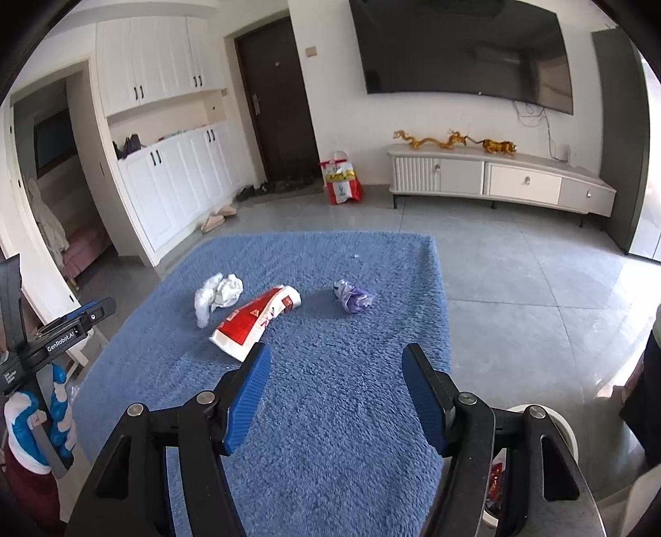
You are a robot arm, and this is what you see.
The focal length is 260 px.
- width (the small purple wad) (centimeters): 3.3
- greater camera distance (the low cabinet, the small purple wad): low cabinet
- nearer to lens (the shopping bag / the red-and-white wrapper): red-and-white wrapper
